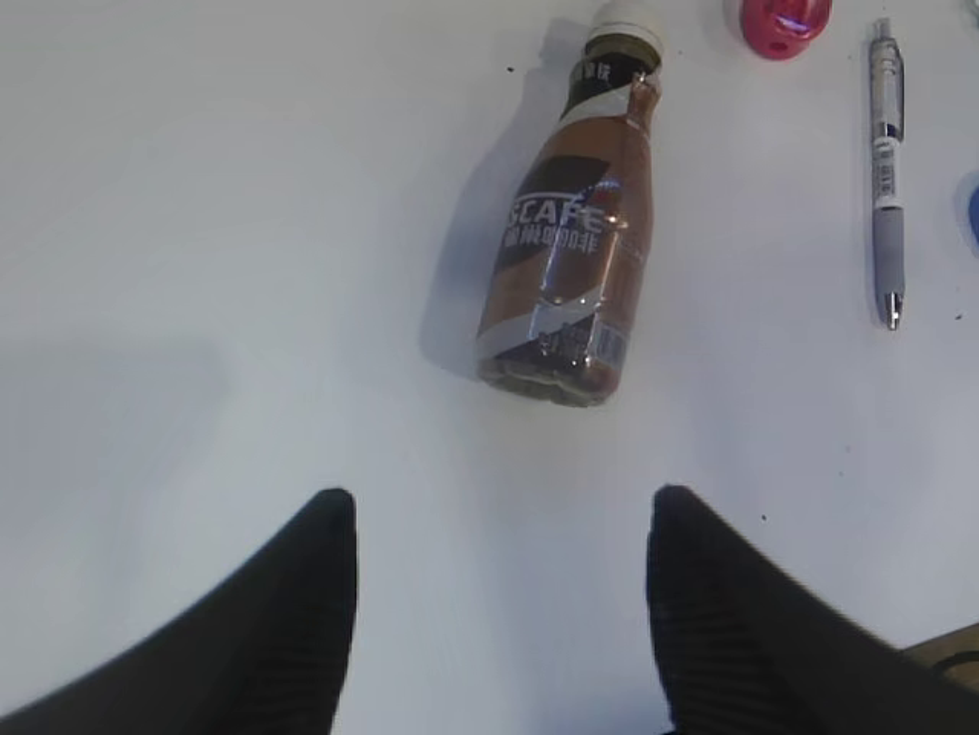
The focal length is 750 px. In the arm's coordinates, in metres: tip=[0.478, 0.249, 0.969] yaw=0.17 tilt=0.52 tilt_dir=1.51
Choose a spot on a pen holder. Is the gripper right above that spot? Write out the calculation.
Pen holder: pixel (780, 29)
Going straight down, the gripper lands at: (435, 484)
Gap right in the image ≈ 0.150 m
Gap up in the image ≈ 0.204 m
Image right, in the arm's axes = (cos(yaw), sin(yaw)) = (cos(0.17), sin(0.17)) = (0.986, 0.169)
Image up, in the arm's axes = (-sin(yaw), cos(yaw)) = (-0.169, 0.986)
Move = gap right · image right + gap up · image up = 0.150 · (0.986, 0.169) + 0.204 · (-0.169, 0.986) = (0.113, 0.226) m
Target = tip + move = (0.478, 0.249) + (0.113, 0.226) = (0.591, 0.475) m
Length of the move = √(0.113² + 0.226²) = 0.253 m
Lined up (within 0.02 m)? 0.253 ≥ 0.02, so no
